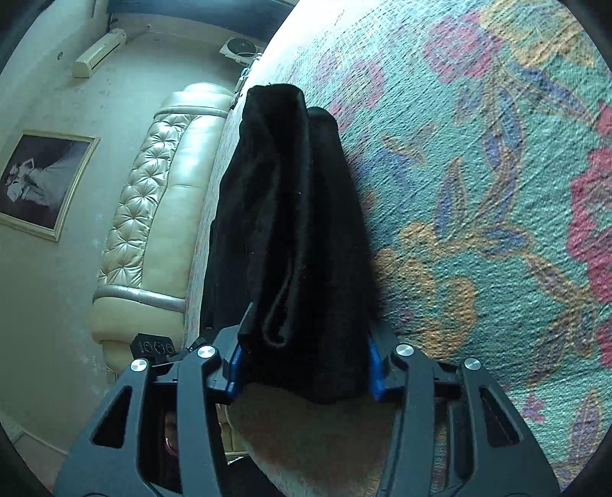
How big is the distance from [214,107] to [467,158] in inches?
74.51

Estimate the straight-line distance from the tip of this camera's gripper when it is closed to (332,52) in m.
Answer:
0.35

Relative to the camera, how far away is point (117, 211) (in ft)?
3.65

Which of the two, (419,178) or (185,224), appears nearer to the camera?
(419,178)

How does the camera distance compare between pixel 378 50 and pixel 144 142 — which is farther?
pixel 144 142

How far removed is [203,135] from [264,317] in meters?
1.67

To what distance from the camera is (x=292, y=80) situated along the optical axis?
38.6 cm

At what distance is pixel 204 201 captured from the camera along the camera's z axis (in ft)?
4.19

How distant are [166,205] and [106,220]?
57.2 cm

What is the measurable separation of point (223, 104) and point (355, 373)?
6.443 ft

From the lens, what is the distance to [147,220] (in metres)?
1.14

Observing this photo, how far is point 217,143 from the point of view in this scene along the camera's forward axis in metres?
1.43

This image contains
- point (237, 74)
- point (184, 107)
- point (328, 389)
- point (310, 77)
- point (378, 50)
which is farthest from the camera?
point (237, 74)

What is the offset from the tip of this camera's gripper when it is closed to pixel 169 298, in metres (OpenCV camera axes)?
(-0.705, 0.226, 0.917)

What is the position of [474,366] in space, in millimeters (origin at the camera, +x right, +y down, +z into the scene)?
(60, 43, 61)

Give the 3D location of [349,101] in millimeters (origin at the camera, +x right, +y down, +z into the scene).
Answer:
(43, -145, 200)

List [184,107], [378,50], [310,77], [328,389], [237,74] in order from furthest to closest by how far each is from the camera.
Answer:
[237,74] → [184,107] → [310,77] → [378,50] → [328,389]

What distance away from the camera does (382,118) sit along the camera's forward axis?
158 millimetres

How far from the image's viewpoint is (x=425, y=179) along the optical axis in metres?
0.12

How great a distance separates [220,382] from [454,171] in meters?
0.14

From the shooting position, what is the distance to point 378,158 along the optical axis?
0.16 m

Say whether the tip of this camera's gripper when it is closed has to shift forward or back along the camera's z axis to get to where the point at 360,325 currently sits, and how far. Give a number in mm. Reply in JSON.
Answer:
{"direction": "back", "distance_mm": 29}

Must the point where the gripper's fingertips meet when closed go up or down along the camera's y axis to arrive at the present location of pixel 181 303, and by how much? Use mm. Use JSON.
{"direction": "down", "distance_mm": 250}

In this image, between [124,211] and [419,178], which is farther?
[124,211]

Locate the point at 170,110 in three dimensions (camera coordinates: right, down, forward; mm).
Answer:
(-1057, -1059, 1369)

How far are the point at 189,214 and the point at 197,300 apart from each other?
575 millimetres

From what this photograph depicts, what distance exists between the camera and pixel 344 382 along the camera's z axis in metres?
0.09
